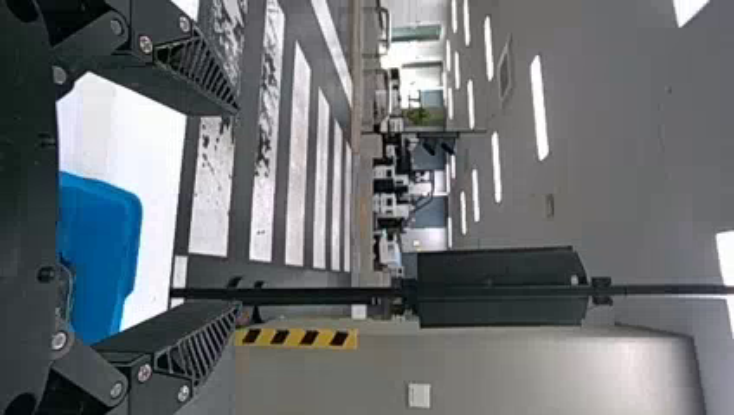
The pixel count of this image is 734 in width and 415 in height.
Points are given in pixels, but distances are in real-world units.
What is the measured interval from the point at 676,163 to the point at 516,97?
3718 millimetres

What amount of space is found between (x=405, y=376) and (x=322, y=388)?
1.669 ft

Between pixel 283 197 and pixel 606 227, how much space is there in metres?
2.749

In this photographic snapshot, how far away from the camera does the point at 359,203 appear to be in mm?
7551

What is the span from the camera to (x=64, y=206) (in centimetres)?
42.9

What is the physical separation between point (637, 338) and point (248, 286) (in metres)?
2.428

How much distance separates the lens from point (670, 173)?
2261mm

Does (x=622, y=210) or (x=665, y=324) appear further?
(x=622, y=210)

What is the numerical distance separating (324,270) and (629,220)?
10.921ft

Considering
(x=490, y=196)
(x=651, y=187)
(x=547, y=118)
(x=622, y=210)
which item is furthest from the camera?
(x=490, y=196)

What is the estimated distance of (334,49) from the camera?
575.1cm

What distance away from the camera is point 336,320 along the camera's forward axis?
8.868 ft

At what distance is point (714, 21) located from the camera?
191.0 cm

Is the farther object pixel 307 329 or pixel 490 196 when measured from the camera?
pixel 490 196

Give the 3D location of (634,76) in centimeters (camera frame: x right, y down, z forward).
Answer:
(184.5, -91.1, 262.8)

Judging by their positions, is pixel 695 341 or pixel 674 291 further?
pixel 695 341

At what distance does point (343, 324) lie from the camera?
2.639 m

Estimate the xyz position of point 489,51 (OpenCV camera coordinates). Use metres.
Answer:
(2.212, -2.955, 7.129)

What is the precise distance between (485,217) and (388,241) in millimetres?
2572

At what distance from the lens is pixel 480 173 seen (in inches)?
327.01

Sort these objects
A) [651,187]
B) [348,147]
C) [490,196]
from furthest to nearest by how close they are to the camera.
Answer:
[490,196]
[348,147]
[651,187]

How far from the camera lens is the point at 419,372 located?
2.222m

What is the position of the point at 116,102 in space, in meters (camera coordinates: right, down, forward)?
(-0.360, -0.145, 0.523)
